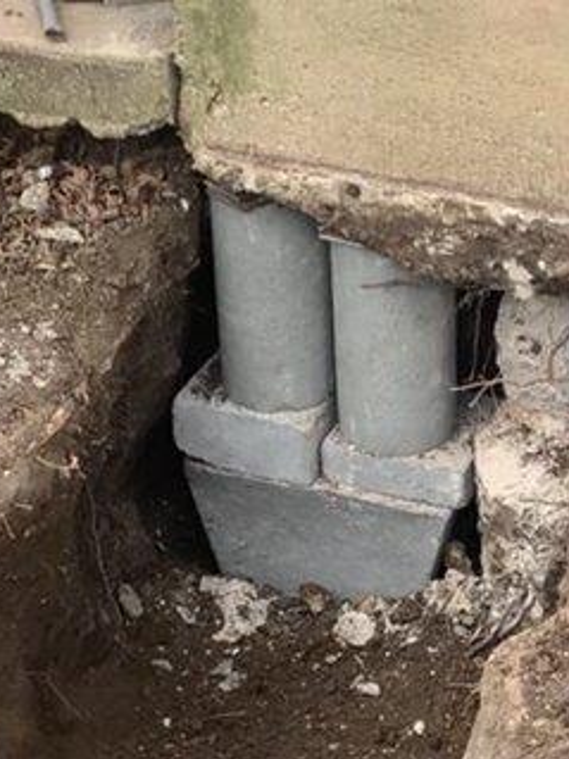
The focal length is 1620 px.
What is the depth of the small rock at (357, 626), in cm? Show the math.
Edges: (332, 628), (378, 628)
Real size: about 12.7 cm
Size in pixels = 378 - 332 = 46 px
Depth = focal length * real size / size in pixels = 1620 * 12.7 / 46 = 447.3 cm
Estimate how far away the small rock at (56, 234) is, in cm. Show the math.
Edges: (34, 231), (84, 239)
Real size: about 12.6 cm
Size in pixels = sqrt((84 - 34)^2 + (239 - 231)^2) = 51 px
Depth = focal length * real size / size in pixels = 1620 * 12.6 / 51 = 400.2 cm
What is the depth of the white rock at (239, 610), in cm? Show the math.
Edges: (200, 581), (267, 623)
Real size: about 22.5 cm
Size in pixels = sqrt((267 - 200)^2 + (623 - 581)^2) = 79 px
Depth = focal length * real size / size in pixels = 1620 * 22.5 / 79 = 461.4 cm
